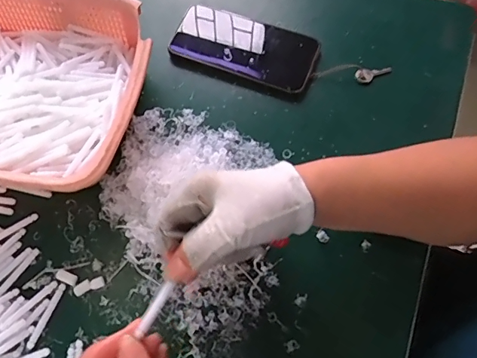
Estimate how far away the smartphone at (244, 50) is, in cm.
48.2
